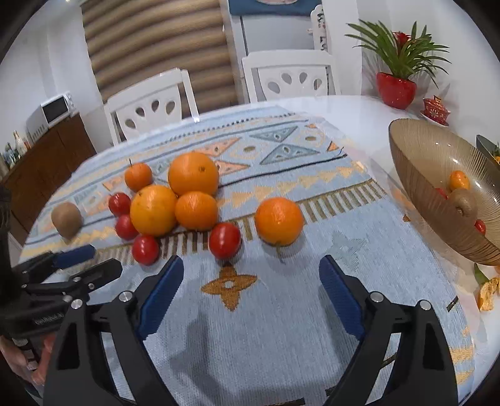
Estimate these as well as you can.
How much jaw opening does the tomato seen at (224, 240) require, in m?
0.026

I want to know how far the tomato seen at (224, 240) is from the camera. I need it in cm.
15.1

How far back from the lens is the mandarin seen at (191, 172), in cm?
18.9

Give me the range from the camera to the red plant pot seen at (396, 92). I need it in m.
0.403

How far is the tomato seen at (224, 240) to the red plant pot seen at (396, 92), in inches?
26.8

